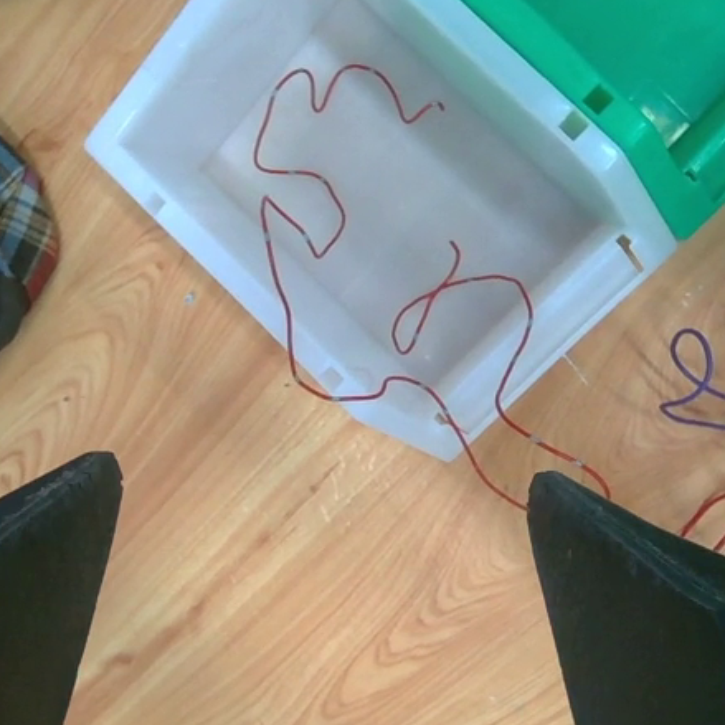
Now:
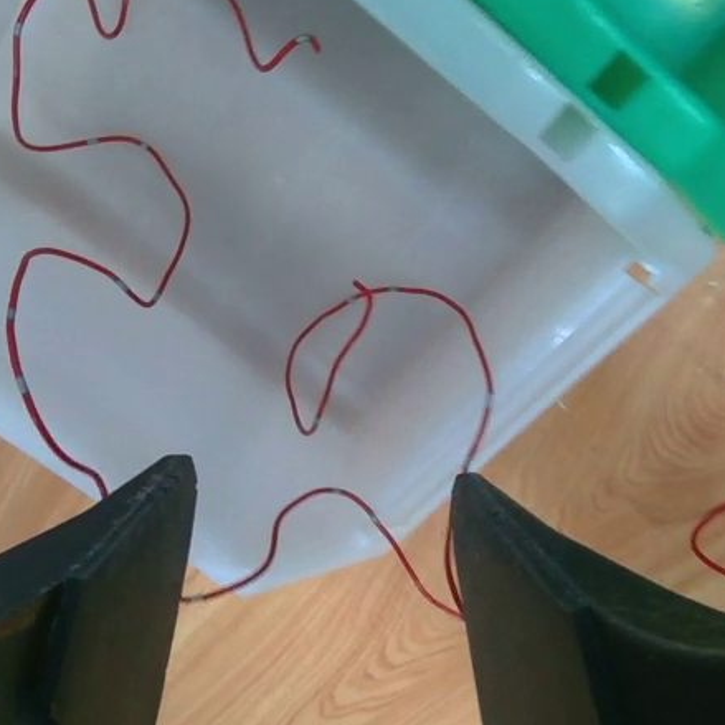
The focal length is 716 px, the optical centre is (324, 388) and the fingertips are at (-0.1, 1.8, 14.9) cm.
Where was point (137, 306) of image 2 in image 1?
[312, 256]
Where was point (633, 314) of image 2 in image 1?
[622, 287]
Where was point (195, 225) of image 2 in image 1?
[347, 223]
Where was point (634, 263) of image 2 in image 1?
[623, 236]
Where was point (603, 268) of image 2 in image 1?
[602, 240]
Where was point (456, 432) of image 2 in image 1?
[505, 348]
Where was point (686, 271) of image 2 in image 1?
[657, 254]
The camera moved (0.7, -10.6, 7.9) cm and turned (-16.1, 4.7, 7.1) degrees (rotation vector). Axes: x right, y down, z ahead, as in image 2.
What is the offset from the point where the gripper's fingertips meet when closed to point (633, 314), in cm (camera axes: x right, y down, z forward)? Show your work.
Match in image 1: (622, 287)
Lens distortion: small
Corrected for the turn = (622, 287) rotated by (16.1, -4.7, -7.1) degrees = (550, 38)
Disparity in y = 38 - 314 = -276 px
Pixels from centre = 38 - 388 = -350 px
Depth = (focal length × move down - pixels from centre × move ahead) / disparity = (716 × (-10.6) - (-350) × 7.9) / (-276) = (-7589.6 - (-2765)) / (-276) = -4824.6 / (-276) = 17.5 cm
Right of the camera = (x - centre x) × depth / focal length = (633 - 324) × 17.5 / 716 = 7.6 cm
Down from the camera = (y - centre y) × depth / focal length = (314 - 388) × 17.5 / 716 = -1.8 cm
From the fingertips = (right, down, depth) - fingertips = (7.6, -1.8, 17.5) - (-0.1, 1.8, 14.9) = (7.7, -3.6, 2.6) cm
Is that point where the fingertips would close? no
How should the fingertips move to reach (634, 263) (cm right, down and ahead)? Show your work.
Match in image 1: (623, 236)
Lens distortion: small
Corrected for the turn = (623, 236) rotated by (16.1, -4.7, -7.1) degrees = (550, -22)
Disparity in y = -22 - 263 = -285 px
Pixels from centre = -22 - 388 = -410 px
Depth = (focal length × move down - pixels from centre × move ahead) / disparity = (716 × (-10.6) - (-410) × 7.9) / (-285) = (-7589.6 - (-3239)) / (-285) = -4350.6 / (-285) = 15.3 cm
Right of the camera = (x - centre x) × depth / focal length = (634 - 324) × 15.3 / 716 = 6.6 cm
Down from the camera = (y - centre y) × depth / focal length = (263 - 388) × 15.3 / 716 = -2.7 cm
From the fingertips = (right, down, depth) - fingertips = (6.6, -2.7, 15.3) - (-0.1, 1.8, 14.9) = (6.7, -4.5, 0.4) cm
Is that point where the fingertips would close? no
